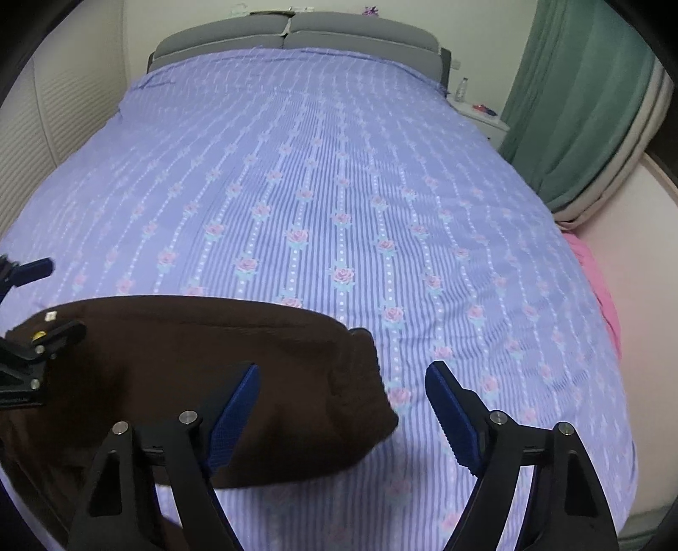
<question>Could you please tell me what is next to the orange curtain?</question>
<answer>The curtain is actually green, not orange, and a small white nightstand is beside it.</answer>
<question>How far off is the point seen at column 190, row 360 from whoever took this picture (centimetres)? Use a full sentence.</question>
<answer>From the lens, the point seen at column 190, row 360 is about 17.1 cm away.</answer>
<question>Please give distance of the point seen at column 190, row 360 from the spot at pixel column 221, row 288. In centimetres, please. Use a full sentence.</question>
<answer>Between the point seen at column 190, row 360 and the spot at pixel column 221, row 288, the distance is 7.1 cm.</answer>
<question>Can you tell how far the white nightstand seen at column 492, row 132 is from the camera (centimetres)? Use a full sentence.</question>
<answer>The white nightstand seen at column 492, row 132 is at a depth of 125.4 cm.</answer>
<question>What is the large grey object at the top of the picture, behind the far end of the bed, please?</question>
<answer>It is a padded headboard.</answer>
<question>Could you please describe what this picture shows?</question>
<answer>A gripper is held over a bed with a floral striped cover, on which a dark brown piece of clothing or fabric lies, with a grey headboard, a nightstand and a curtain in the background.</answer>
